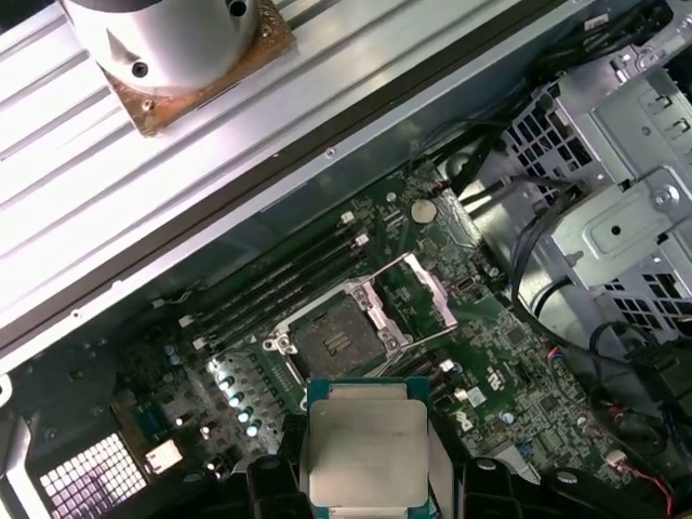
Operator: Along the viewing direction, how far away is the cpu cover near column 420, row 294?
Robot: 34.2 cm
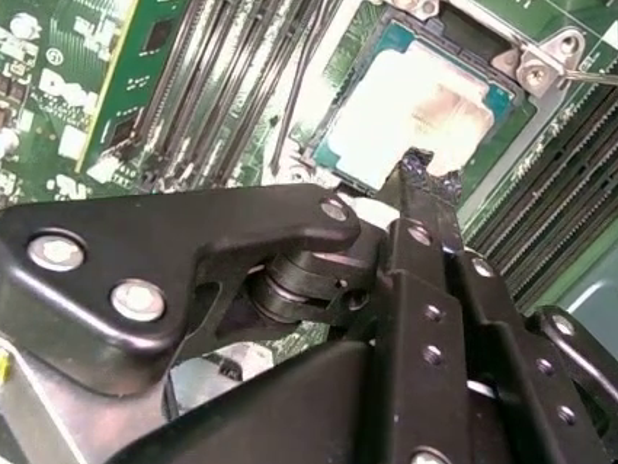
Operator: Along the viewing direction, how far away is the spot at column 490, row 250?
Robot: 21.0 cm
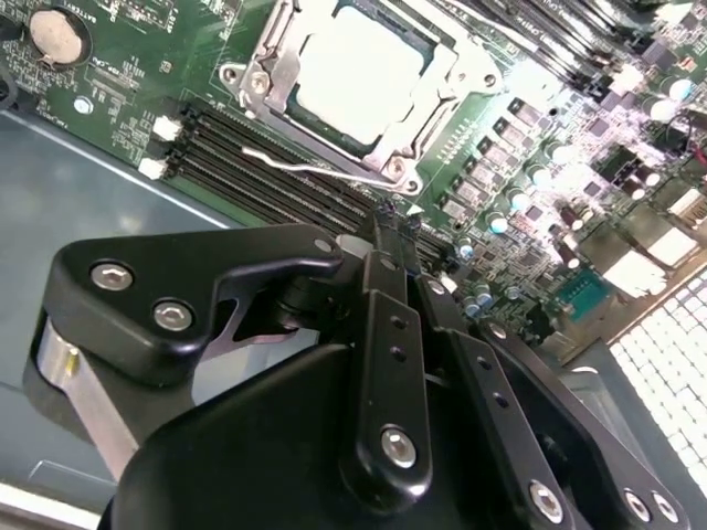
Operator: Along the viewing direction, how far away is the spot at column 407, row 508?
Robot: 6.0 cm
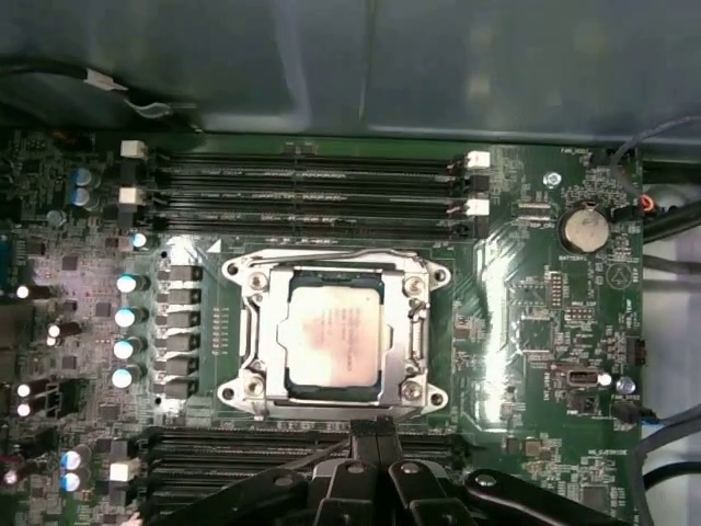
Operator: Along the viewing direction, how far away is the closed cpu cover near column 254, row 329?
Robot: 19.1 cm
